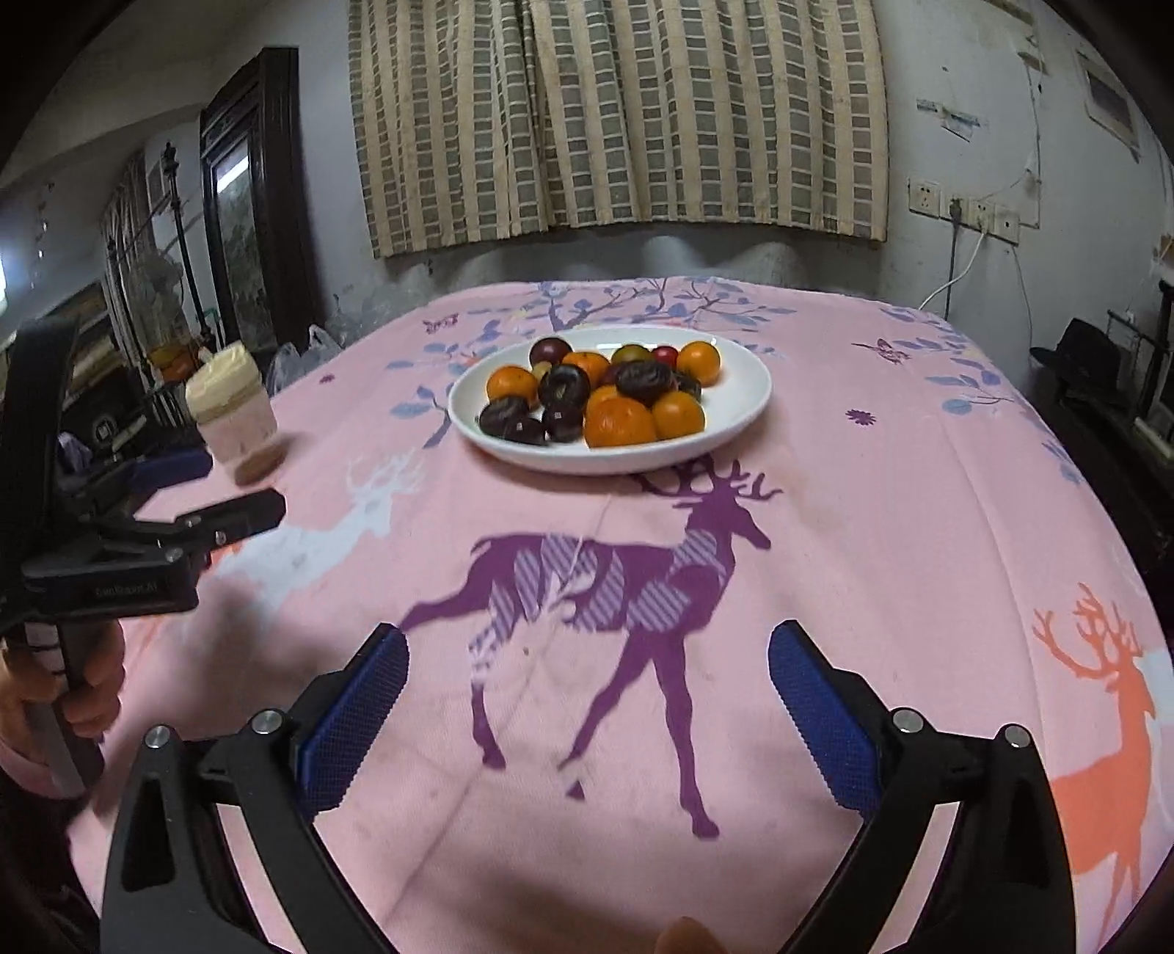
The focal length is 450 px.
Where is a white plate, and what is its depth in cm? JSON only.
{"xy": [739, 395], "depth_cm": 33.9}
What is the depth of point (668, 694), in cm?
17.0
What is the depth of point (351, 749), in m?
0.074
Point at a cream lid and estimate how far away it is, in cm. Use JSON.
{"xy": [230, 379], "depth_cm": 29.6}
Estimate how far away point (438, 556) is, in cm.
24.9
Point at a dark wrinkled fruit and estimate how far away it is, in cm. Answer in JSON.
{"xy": [642, 379], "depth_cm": 29.7}
